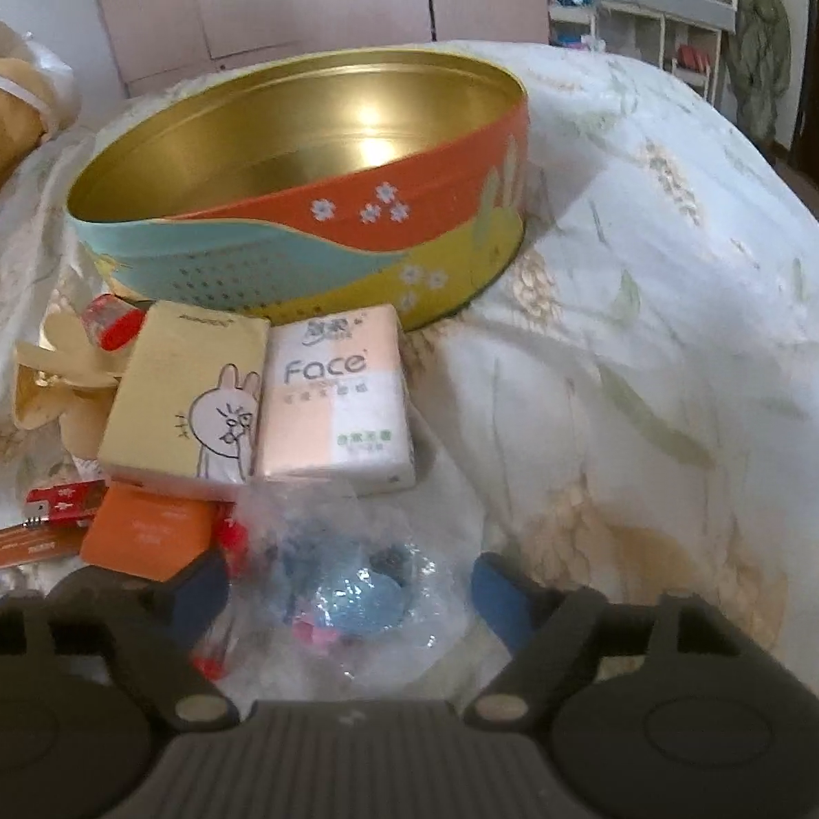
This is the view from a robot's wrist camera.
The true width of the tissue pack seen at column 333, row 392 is 5 centimetres.
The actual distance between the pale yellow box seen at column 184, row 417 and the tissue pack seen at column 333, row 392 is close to 5 centimetres.
